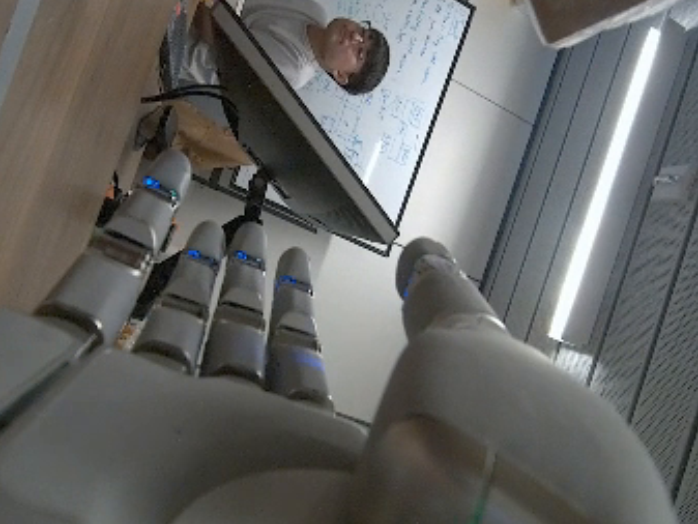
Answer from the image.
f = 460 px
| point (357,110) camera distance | 2.1 m. |
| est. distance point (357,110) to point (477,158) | 0.8 m. |
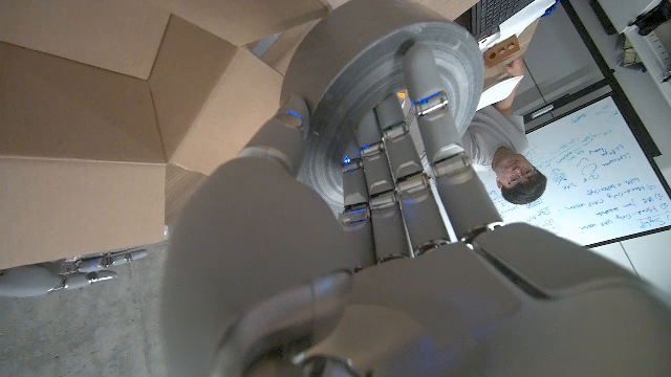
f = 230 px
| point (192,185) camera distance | 0.7 m. |
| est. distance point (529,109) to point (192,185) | 2.2 m. |
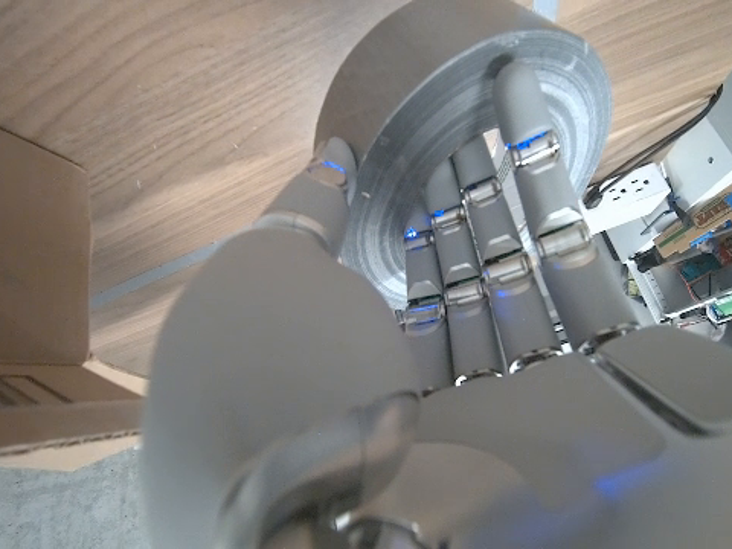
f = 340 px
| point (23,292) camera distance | 0.2 m. |
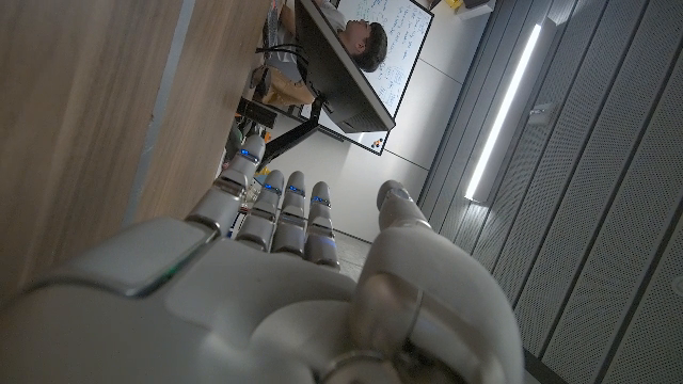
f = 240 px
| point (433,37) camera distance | 2.2 m. |
